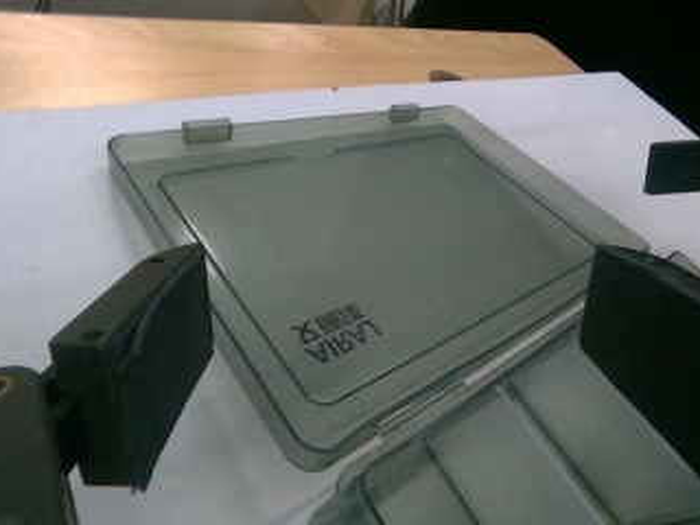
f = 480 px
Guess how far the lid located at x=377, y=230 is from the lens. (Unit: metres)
0.21 metres.

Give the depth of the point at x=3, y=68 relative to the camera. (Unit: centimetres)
Somewhere near 21 centimetres.

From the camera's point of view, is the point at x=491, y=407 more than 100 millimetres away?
Yes

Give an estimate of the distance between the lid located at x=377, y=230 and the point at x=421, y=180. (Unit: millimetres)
Best guess: 51 millimetres.

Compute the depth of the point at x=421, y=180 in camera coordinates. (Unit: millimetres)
Somewhere near 243 millimetres.

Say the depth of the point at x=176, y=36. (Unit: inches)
Estimated at 11 inches.

